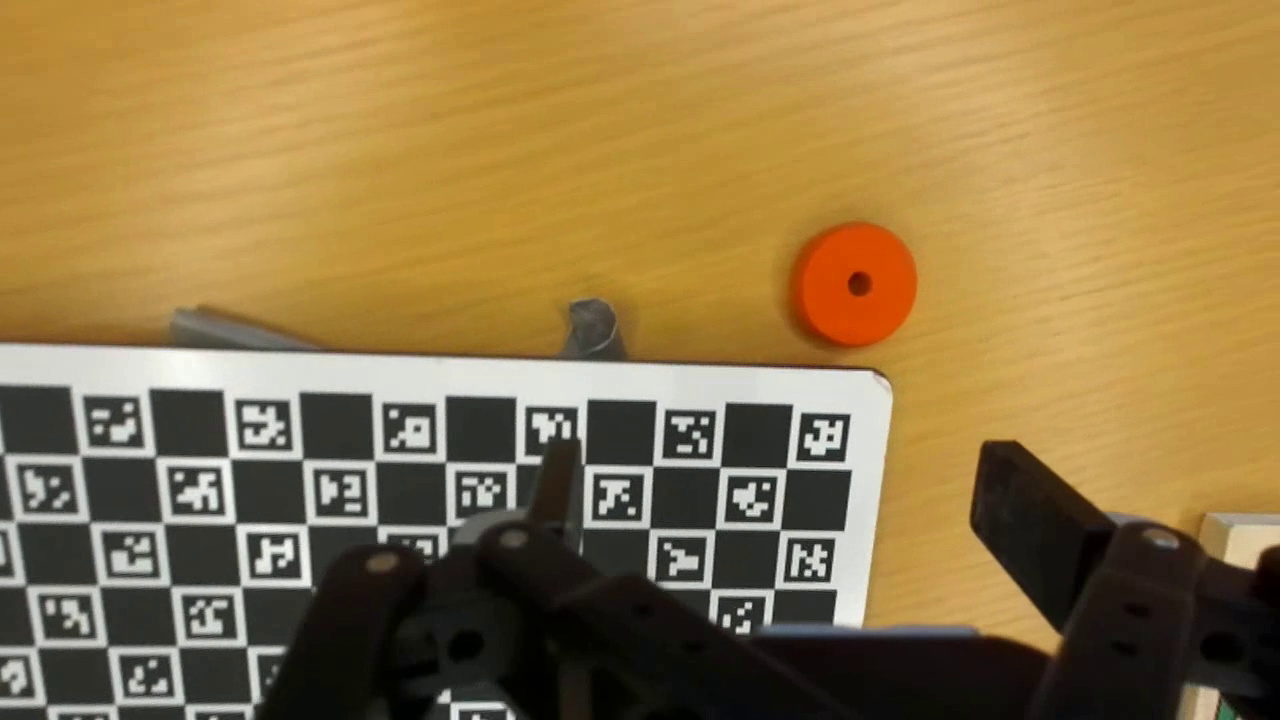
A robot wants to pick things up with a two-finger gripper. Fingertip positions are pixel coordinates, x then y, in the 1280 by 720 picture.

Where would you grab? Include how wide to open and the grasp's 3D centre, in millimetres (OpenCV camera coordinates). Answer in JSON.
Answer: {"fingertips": [[829, 374], [871, 187]], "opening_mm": 59, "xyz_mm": [64, -25, 227]}

